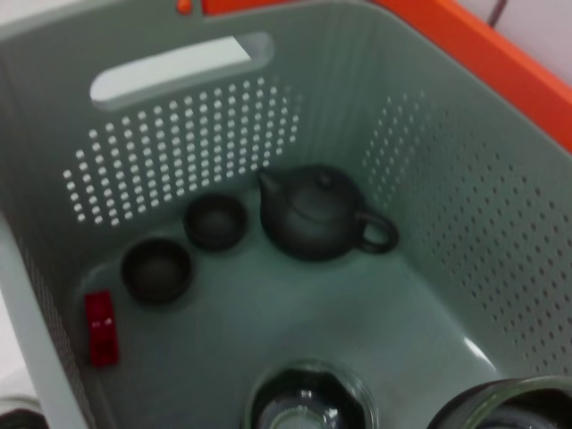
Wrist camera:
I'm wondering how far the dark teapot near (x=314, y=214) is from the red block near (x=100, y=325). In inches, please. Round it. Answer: I'd say 6 inches.
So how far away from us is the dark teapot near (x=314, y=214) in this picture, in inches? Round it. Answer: About 15 inches from the camera.
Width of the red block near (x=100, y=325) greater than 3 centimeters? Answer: No
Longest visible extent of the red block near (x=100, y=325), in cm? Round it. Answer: Around 5 centimeters, longest side.
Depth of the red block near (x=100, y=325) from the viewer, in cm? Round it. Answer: It's roughly 35 centimeters from the lens.
